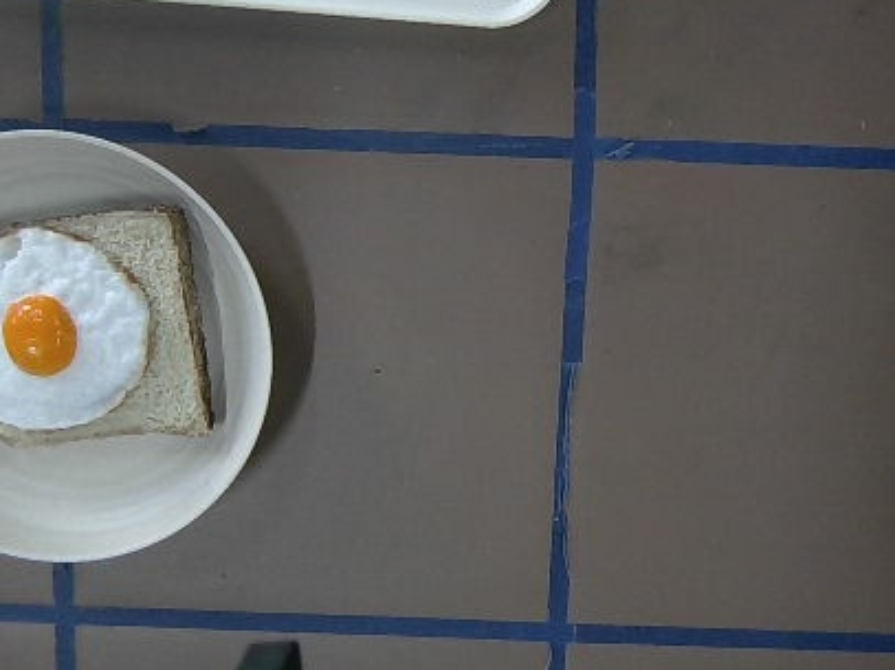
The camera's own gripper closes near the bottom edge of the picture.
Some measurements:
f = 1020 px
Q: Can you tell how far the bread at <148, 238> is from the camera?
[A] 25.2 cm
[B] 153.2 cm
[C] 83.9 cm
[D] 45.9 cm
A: [D] 45.9 cm
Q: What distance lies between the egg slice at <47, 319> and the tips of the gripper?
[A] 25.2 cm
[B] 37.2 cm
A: [B] 37.2 cm
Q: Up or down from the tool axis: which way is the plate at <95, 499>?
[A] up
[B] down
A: [B] down
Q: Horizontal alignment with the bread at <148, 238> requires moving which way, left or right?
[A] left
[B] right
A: [A] left
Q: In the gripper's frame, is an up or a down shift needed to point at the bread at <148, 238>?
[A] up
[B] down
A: [A] up
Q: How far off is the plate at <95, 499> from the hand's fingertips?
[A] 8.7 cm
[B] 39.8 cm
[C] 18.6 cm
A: [B] 39.8 cm
